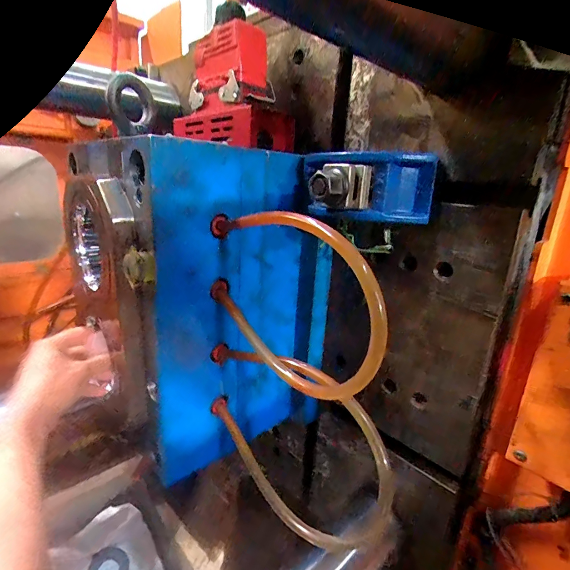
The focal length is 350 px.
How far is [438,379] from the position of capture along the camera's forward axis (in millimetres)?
347

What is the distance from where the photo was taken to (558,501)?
316mm

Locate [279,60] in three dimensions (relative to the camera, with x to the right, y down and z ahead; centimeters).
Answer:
(-0.6, -27.8, 43.2)

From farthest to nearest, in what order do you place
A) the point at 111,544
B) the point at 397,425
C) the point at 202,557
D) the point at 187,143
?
the point at 111,544 > the point at 202,557 > the point at 397,425 > the point at 187,143

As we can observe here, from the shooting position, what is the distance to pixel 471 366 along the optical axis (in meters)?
0.324

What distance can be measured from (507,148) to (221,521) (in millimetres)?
744

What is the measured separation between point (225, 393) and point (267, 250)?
0.165m

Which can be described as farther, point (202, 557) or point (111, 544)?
point (111, 544)

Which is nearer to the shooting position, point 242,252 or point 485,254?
point 485,254

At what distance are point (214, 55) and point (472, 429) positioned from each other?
0.484 meters

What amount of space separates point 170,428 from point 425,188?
0.341m

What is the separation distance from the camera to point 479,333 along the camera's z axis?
1.029 ft

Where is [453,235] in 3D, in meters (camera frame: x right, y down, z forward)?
(0.149, -0.044, 0.309)

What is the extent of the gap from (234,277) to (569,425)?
31.0cm

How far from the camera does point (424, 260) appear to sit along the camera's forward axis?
33.3cm

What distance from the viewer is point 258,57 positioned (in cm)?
37.8

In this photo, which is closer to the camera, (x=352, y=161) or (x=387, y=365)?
(x=352, y=161)

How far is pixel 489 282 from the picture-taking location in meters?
0.298

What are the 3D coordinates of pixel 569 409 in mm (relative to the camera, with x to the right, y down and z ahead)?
(222, 97, 272)

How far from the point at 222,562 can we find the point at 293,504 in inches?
9.12

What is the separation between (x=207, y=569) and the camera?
62.8 cm

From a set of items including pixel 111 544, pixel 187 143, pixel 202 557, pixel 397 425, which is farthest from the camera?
pixel 111 544

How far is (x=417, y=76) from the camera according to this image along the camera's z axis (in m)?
0.309
